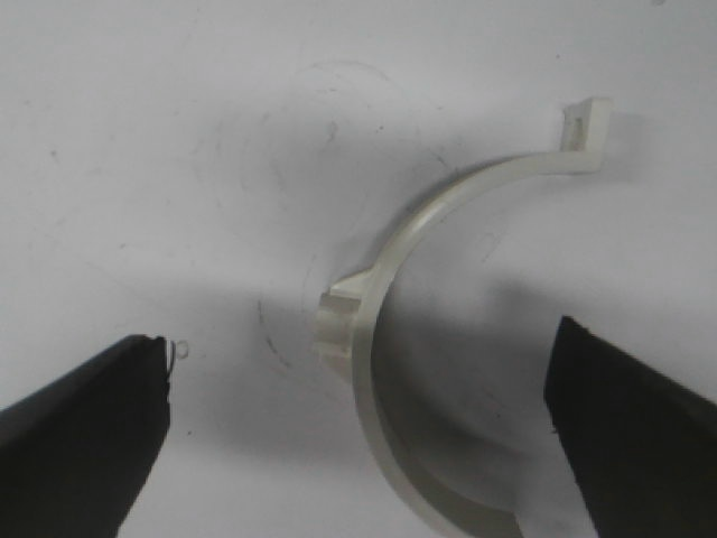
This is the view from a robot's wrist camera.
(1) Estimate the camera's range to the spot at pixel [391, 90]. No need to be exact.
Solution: around 17 centimetres
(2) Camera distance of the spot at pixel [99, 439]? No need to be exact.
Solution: around 9 centimetres
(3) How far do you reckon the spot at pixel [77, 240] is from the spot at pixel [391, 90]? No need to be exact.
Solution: around 11 centimetres
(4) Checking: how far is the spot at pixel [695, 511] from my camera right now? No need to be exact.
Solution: around 7 centimetres
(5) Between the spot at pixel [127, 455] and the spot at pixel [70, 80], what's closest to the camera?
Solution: the spot at pixel [127, 455]
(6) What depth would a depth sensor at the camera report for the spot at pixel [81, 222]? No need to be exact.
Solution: around 17 centimetres
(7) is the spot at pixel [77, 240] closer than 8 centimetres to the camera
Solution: nope
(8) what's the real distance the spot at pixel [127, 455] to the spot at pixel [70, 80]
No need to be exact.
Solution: around 12 centimetres
